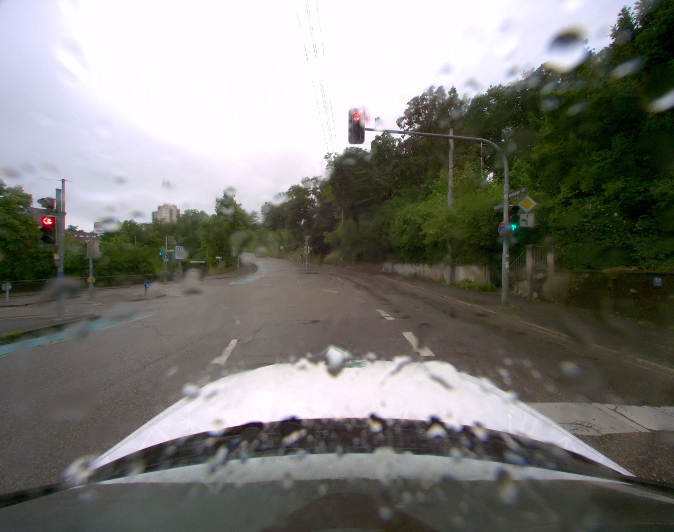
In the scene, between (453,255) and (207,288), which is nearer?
(453,255)

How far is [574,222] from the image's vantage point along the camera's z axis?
765 cm

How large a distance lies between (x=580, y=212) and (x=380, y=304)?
6.68 metres

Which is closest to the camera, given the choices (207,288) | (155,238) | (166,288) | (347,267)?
(207,288)

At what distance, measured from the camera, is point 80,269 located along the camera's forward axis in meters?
22.1

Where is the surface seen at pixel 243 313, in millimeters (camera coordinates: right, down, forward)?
(-3089, 1528, 7935)

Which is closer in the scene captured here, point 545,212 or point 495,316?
point 495,316

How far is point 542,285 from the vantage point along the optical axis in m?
8.93

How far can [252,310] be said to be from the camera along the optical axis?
848cm

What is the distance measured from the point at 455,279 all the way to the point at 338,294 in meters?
7.67

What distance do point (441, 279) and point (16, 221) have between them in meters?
33.1

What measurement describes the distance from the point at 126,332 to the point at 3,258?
2768cm

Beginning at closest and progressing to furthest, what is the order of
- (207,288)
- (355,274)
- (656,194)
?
(656,194), (207,288), (355,274)

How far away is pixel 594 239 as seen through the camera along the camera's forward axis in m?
7.24

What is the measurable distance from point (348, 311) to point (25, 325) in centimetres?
895

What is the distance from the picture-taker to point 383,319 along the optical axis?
271 inches

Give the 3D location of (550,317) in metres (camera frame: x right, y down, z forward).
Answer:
(5.48, 1.36, 6.62)

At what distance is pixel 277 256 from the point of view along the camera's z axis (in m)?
71.7

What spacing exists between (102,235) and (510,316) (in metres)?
90.4

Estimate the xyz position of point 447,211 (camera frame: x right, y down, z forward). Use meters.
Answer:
(5.67, -2.82, 13.50)

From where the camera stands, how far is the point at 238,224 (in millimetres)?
36934

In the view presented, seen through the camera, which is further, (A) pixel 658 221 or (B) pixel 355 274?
(B) pixel 355 274

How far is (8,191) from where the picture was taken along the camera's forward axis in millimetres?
21322
